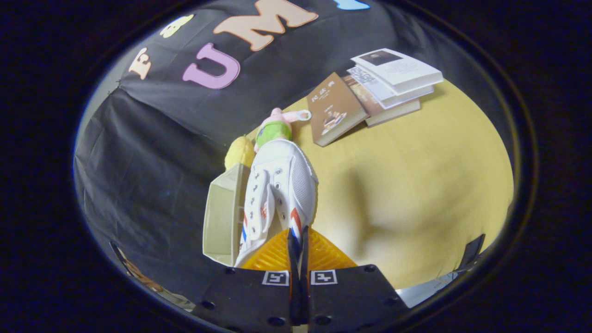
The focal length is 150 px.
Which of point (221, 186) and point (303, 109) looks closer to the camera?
point (221, 186)

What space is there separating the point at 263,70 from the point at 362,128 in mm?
627

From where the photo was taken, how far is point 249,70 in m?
0.587

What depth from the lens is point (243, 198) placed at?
31.6 cm

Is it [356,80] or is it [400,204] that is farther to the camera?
[356,80]

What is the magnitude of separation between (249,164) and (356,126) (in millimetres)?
449

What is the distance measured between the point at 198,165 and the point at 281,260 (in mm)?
1021

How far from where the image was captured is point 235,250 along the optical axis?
0.242m

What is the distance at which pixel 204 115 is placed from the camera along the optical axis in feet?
2.622

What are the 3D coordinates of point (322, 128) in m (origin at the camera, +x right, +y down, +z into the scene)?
(0.062, -0.139, 0.403)

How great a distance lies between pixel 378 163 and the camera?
0.320 metres

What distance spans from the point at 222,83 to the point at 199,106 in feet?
0.805

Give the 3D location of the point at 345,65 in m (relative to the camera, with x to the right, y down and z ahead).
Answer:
(0.226, -0.606, 0.541)

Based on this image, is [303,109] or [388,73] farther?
[303,109]

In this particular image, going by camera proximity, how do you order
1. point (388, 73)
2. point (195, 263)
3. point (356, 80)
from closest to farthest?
point (388, 73) → point (356, 80) → point (195, 263)

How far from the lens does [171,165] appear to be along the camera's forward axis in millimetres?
690

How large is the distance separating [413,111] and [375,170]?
220mm

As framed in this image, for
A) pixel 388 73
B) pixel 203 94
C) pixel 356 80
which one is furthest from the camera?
pixel 203 94

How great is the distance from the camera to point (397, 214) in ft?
0.846

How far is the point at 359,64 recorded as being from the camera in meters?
0.354

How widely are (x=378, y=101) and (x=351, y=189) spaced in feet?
0.902

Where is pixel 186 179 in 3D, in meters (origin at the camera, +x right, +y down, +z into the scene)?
(-0.706, 0.048, 0.752)

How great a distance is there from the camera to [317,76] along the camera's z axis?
0.639m
